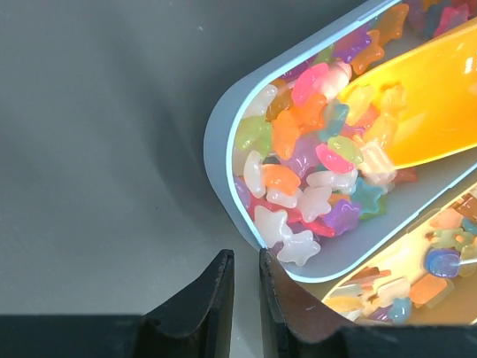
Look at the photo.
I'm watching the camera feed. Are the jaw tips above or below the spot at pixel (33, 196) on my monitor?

In the photo, the jaw tips are below the spot at pixel (33, 196).

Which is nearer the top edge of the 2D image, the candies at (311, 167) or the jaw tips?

The candies at (311, 167) is closer to the top edge than the jaw tips.

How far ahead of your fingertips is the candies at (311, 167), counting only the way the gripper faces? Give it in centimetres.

Looks like 4.4 centimetres.

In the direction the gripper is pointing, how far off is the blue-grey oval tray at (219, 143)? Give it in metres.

Something like 0.023 metres.

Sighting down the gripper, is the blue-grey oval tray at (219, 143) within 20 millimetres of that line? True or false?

false

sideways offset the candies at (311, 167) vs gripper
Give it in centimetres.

Around 3.2 centimetres to the right.

